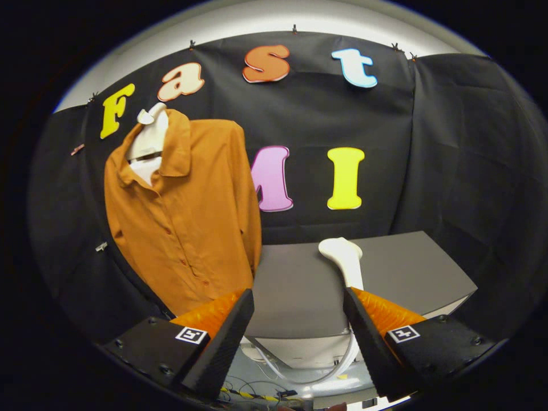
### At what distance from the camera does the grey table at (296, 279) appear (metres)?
0.384 metres.

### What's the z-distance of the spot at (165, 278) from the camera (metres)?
0.434 metres.

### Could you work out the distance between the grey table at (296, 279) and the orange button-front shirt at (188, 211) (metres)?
0.291 metres.

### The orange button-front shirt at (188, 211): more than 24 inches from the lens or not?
No.

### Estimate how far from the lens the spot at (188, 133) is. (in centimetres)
31.6 centimetres.

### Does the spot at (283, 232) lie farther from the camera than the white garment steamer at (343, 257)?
Yes.

